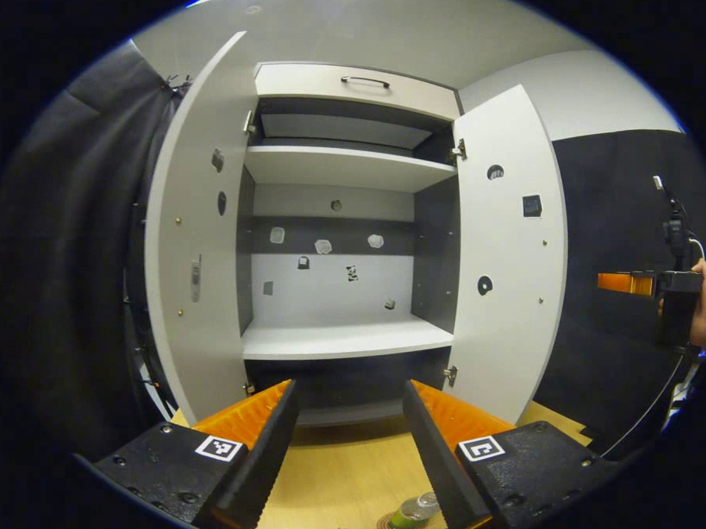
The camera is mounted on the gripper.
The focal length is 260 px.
Input: What's the z-distance of the point at (396, 226) from the camera in centimetres? Roughly is fine. Number only.
Output: 76
Input: Work out how far the point at (148, 251) is from the camera's viewpoint. Measure in centimetres. Roughly is fine. Number only.
Output: 15
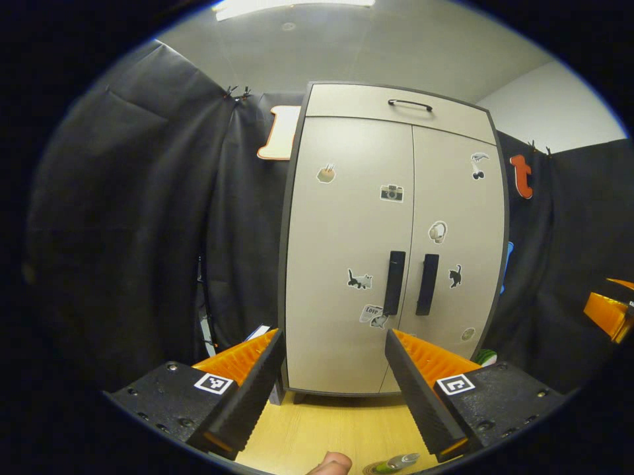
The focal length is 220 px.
Input: What's the z-distance of the point at (490, 258) from the camera in centimetres? Roughly is fine. Number only.
Output: 35
Input: Work out how far the point at (269, 223) is from the camera's viewpoint. Measure in centimetres. Roughly is fine. Number only.
Output: 78
